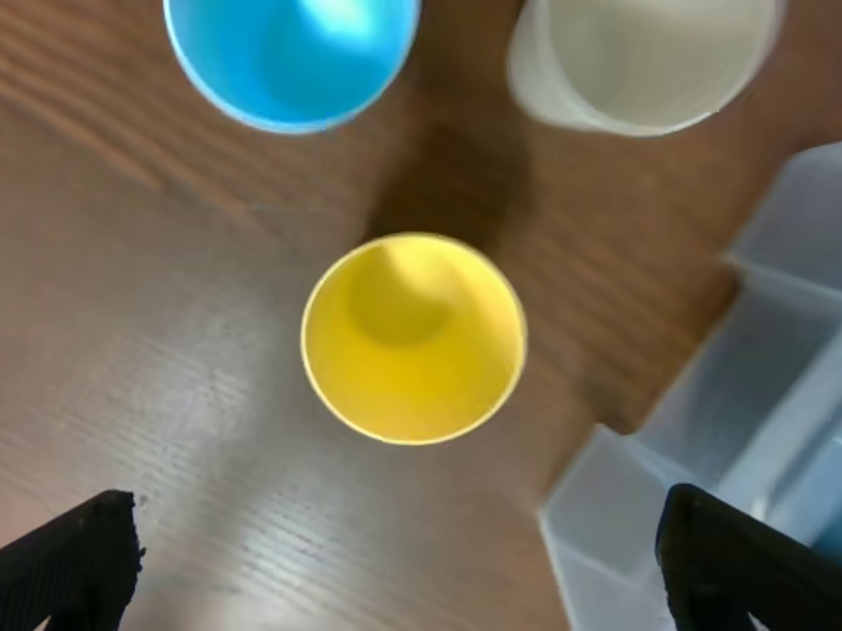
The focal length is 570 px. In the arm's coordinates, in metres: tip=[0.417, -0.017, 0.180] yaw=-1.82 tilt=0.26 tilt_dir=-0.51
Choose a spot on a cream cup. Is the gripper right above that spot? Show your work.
Cream cup: pixel (642, 63)
Spot straight below the gripper: (359, 309)
Error right in the image ≈ 0.115 m
Error up in the image ≈ 0.107 m
Image right, in the arm's axes = (cos(yaw), sin(yaw)) = (cos(-1.82), sin(-1.82)) = (-0.247, -0.969)
Image up, in the arm's axes = (-sin(yaw), cos(yaw)) = (0.969, -0.247)
Move = error right × image right + error up × image up = 0.115 × (-0.247, -0.969) + 0.107 × (0.969, -0.247) = (0.075, -0.138) m
Goal = tip + move = (0.417, -0.017) + (0.075, -0.138) = (0.492, -0.155) m
Distance to move = √(0.075² + (-0.138)²) = 0.157 m
Lined up (within 0.02 m)? 0.157 ≥ 0.02, so no
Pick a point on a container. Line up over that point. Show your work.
Container: pixel (804, 368)
Spot straight below the gripper: (359, 309)
Error right in the image ≈ 0.163 m
Error up in the image ≈ -0.008 m
Image right, in the arm's axes = (cos(yaw), sin(yaw)) = (cos(-1.82), sin(-1.82)) = (-0.247, -0.969)
Image up, in the arm's axes = (-sin(yaw), cos(yaw)) = (0.969, -0.247)
Move = error right × image right + error up × image up = 0.163 × (-0.247, -0.969) + (-0.008) × (0.969, -0.247) = (-0.048, -0.156) m
Goal = tip + move = (0.417, -0.017) + (-0.048, -0.156) = (0.369, -0.173) m
Distance to move = √((-0.048)² + (-0.156)²) = 0.163 m
Lined up already (within 0.02 m)? 0.163 ≥ 0.02, so no
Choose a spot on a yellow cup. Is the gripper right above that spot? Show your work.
Yellow cup: pixel (416, 337)
Spot straight below the gripper: (359, 309)
Error right in the image ≈ 0.028 m
Error up in the image ≈ -0.014 m
Image right, in the arm's axes = (cos(yaw), sin(yaw)) = (cos(-1.82), sin(-1.82)) = (-0.247, -0.969)
Image up, in the arm's axes = (-sin(yaw), cos(yaw)) = (0.969, -0.247)
Move = error right × image right + error up × image up = 0.028 × (-0.247, -0.969) + (-0.014) × (0.969, -0.247) = (-0.020, -0.024) m
Goal = tip + move = (0.417, -0.017) + (-0.020, -0.024) = (0.397, -0.041) m
Distance to move = √((-0.020)² + (-0.024)²) = 0.031 m
Lined up (within 0.02 m)? 0.031 ≥ 0.02, so no
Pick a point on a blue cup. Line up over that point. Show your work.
Blue cup: pixel (292, 53)
Spot straight below the gripper: (359, 309)
Error right in the image ≈ -0.029 m
Error up in the image ≈ 0.115 m
Image right, in the arm's axes = (cos(yaw), sin(yaw)) = (cos(-1.82), sin(-1.82)) = (-0.247, -0.969)
Image up, in the arm's axes = (-sin(yaw), cos(yaw)) = (0.969, -0.247)
Move = error right × image right + error up × image up = -0.029 × (-0.247, -0.969) + 0.115 × (0.969, -0.247) = (0.119, 0.000) m
Goal = tip + move = (0.417, -0.017) + (0.119, 0.000) = (0.536, -0.017) m
Distance to move = √(0.119² + 0.000²) = 0.119 m
Lined up already (within 0.02 m)? 0.119 ≥ 0.02, so no
